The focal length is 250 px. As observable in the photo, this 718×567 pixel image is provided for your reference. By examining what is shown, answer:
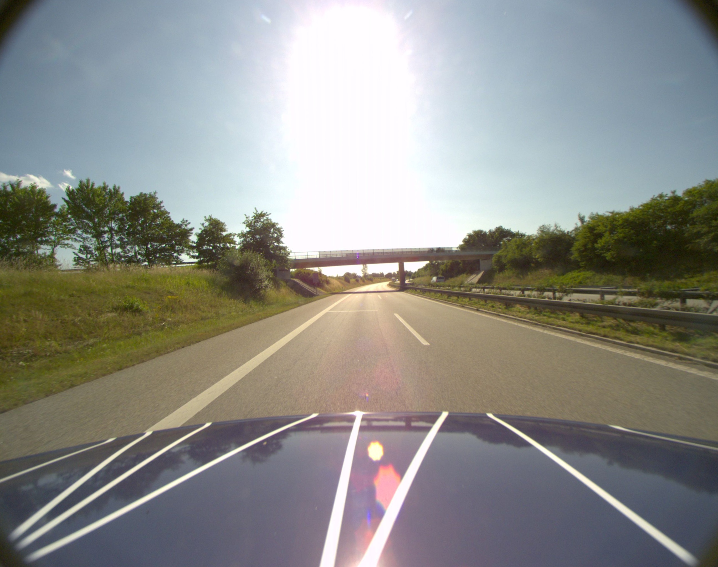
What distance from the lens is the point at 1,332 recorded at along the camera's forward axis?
6.68m

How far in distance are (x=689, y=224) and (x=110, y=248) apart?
54.3 metres

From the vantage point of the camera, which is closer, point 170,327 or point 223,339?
point 223,339

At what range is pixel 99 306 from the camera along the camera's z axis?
993 centimetres

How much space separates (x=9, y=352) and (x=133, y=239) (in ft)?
96.3

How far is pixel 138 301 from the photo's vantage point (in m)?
11.6

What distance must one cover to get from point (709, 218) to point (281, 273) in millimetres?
44670

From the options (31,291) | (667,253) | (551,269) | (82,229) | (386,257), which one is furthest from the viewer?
(386,257)

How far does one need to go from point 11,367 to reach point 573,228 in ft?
156

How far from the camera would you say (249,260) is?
875 inches

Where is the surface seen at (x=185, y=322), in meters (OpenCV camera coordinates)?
(-8.38, 1.72, 12.07)

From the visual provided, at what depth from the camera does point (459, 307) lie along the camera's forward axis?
14643mm

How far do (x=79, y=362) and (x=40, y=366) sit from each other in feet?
2.27

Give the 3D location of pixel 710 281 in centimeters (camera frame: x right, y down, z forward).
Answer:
(2346, -34, 1690)

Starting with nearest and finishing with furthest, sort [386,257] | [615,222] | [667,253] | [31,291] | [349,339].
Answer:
[349,339] < [31,291] < [667,253] < [615,222] < [386,257]

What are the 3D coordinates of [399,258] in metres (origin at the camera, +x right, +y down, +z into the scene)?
(7.79, -5.40, 49.78)

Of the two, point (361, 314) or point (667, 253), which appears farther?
point (667, 253)

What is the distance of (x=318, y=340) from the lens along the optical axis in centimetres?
740

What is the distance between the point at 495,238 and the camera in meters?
68.4

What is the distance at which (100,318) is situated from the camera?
9.23 m

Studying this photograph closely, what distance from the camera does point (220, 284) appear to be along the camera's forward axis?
20.1 metres

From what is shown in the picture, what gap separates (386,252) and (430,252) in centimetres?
989

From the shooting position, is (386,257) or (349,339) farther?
(386,257)
